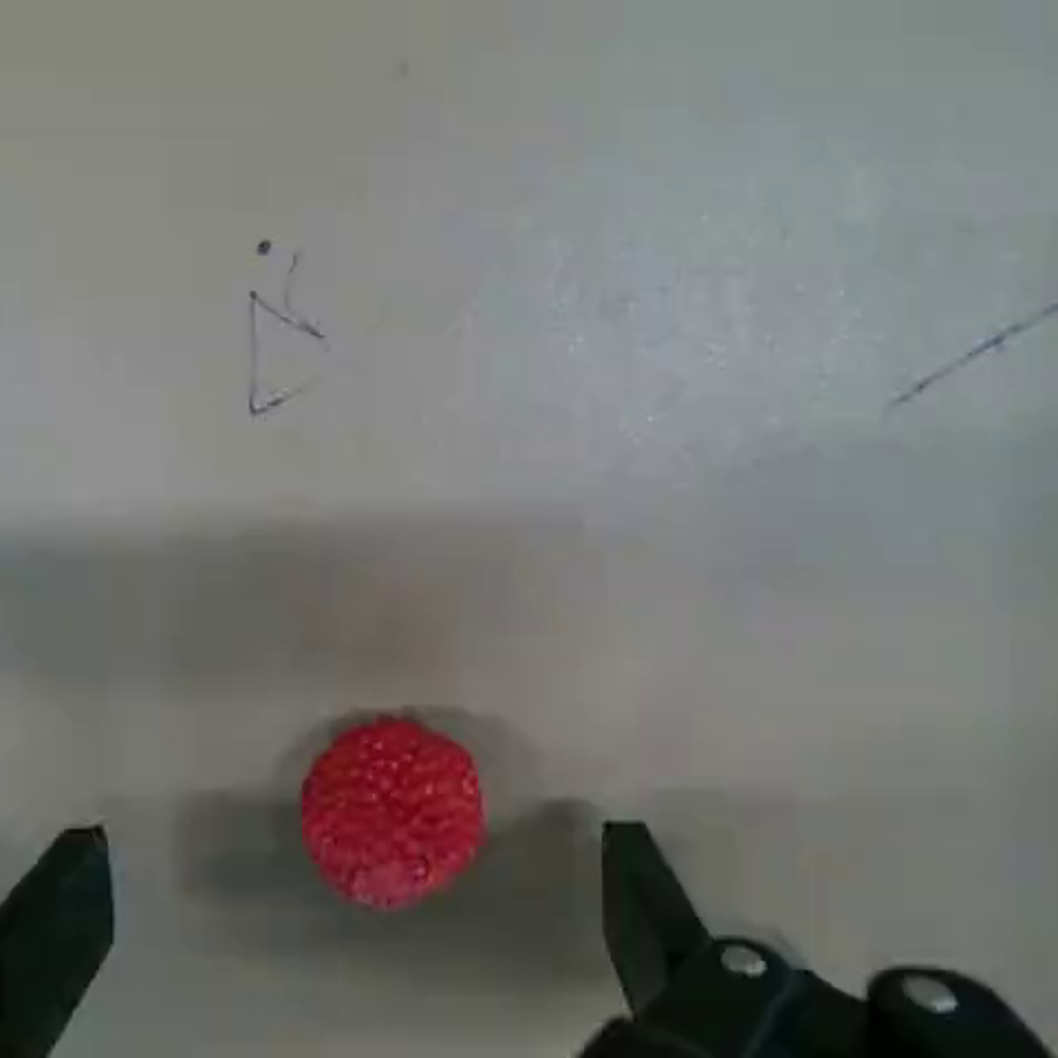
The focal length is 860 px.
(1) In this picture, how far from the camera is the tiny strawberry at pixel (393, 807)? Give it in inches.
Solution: Approximately 5.6in.
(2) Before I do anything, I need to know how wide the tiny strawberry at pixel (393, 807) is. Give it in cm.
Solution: Somewhere near 3.2cm.
